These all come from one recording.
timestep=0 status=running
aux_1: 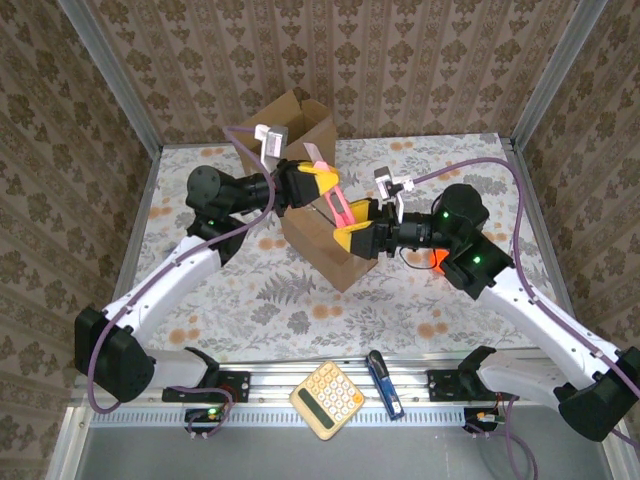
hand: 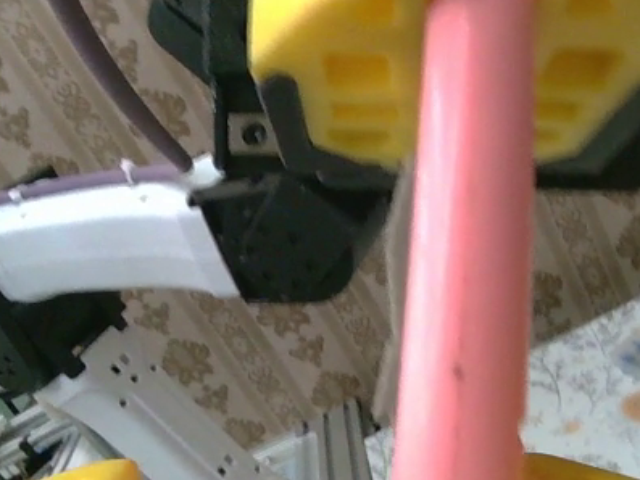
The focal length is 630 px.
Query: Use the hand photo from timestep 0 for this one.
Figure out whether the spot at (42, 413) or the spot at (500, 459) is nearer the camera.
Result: The spot at (500, 459).
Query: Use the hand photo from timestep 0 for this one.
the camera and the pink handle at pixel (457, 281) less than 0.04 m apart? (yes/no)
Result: No.
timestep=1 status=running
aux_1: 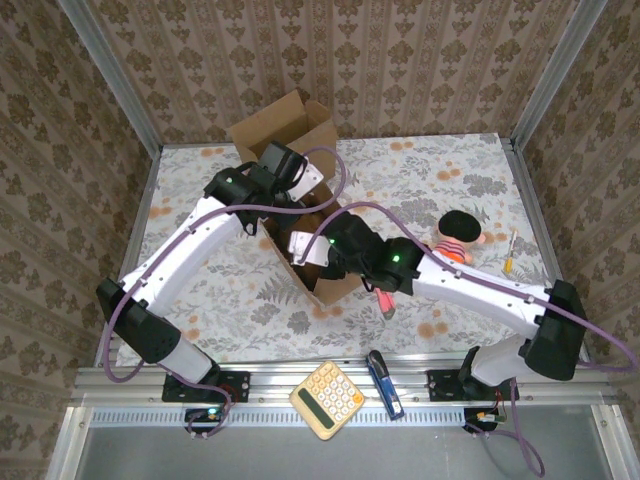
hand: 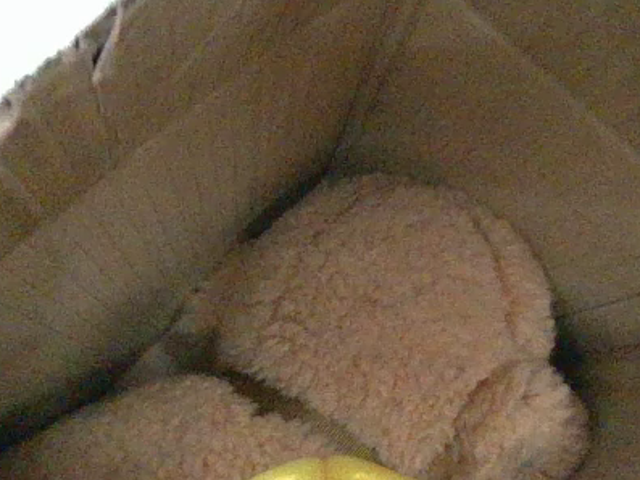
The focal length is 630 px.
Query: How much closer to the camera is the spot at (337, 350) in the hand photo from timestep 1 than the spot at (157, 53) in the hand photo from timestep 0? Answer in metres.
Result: 0.480 m.
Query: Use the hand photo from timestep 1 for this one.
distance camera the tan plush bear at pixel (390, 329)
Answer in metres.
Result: 0.182 m.
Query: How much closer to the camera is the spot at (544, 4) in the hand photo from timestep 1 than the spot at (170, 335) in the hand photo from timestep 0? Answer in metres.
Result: 0.644 m.
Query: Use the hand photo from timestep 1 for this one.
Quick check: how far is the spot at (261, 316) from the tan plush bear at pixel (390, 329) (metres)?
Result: 0.039 m.
